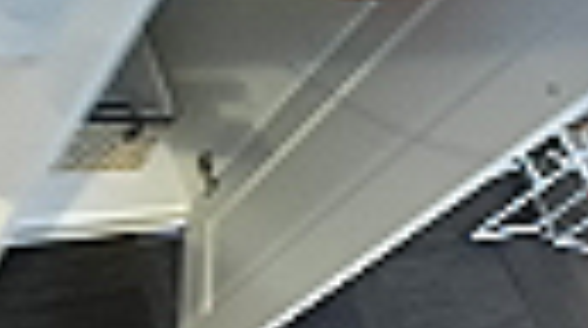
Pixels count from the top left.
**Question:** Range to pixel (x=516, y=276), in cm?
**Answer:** 201.4 centimetres

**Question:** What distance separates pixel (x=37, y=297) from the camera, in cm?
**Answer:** 115.0 centimetres

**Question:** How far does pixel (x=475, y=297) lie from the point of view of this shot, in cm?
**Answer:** 182.7 centimetres

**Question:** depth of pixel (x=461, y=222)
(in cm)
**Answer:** 201.6 centimetres

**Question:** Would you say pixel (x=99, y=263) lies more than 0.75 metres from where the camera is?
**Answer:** yes

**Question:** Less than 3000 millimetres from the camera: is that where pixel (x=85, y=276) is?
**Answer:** yes

